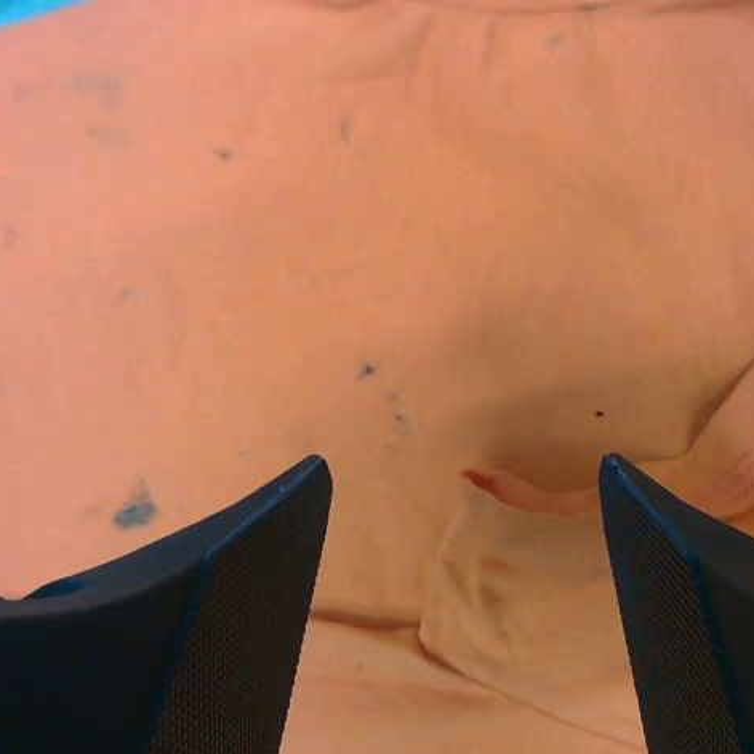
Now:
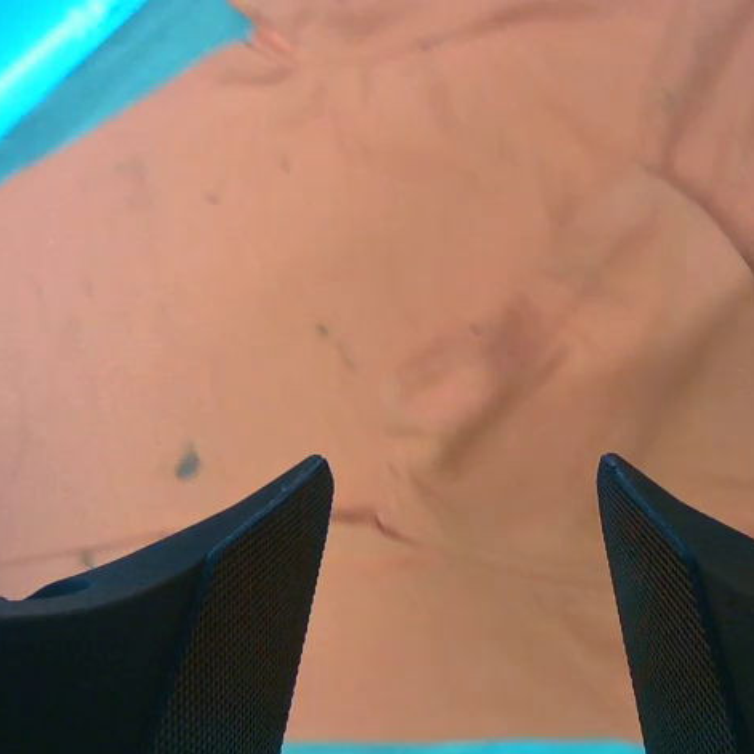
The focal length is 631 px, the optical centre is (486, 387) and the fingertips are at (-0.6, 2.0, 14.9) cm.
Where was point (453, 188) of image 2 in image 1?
[599, 215]
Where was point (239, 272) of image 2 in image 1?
[250, 266]
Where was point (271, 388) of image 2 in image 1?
[277, 431]
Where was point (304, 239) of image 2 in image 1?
[359, 239]
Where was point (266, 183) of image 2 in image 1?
[312, 149]
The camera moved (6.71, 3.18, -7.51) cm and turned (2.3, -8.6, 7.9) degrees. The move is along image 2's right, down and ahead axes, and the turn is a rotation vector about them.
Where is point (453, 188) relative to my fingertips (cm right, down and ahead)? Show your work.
In image 1: (599, 215)
Lens distortion: small
Without the rotation = (599, 215) rotated by (-2.3, 8.6, -7.9) degrees = (674, 215)
Disparity in x = 674 − 453 = 221 px
Pixels from centre = 674 − 486 = 188 px
Depth = (focal length × move right − pixels from centre × move ahead) / disparity = (631 × 6.71 − 188 × (-7.51)) / 221 = (4234.01 − (-1411.88)) / 221 = 5645.89 / 221 = 25.5 cm
Right of the camera = (x − centre x) × depth / focal length = (453 − 486) × 25.5 / 631 = -1.3 cm
Down from the camera = (y − centre y) × depth / focal length = (188 − 387) × 25.5 / 631 = -8.0 cm
From the fingertips = (right, down, depth) − fingertips = (-1.3, -8.0, 25.5) − (-0.6, 2.0, 14.9) = (-0.7, -10.0, 10.6) cm
Is that point where the fingertips would close? no
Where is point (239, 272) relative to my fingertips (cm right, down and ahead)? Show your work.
In image 1: (250, 266)
Lens distortion: small
Without the rotation = (250, 266) rotated by (-2.3, 8.6, -7.9) degrees = (342, 322)
Disparity in x = 342 − 239 = 103 px
Pixels from centre = 342 − 486 = -144 px
Depth = (focal length × move right − pixels from centre × move ahead) / disparity = (631 × 6.71 − (-144) × (-7.51)) / 103 = (4234.01 − 1081.44) / 103 = 3152.57 / 103 = 30.6 cm
Right of the camera = (x − centre x) × depth / focal length = (239 − 486) × 30.6 / 631 = -12.0 cm
Down from the camera = (y − centre y) × depth / focal length = (272 − 387) × 30.6 / 631 = -5.6 cm
From the fingertips = (right, down, depth) − fingertips = (-12.0, -5.6, 30.6) − (-0.6, 2.0, 14.9) = (-11.4, -7.6, 15.7) cm
Is that point where the fingertips would close? no
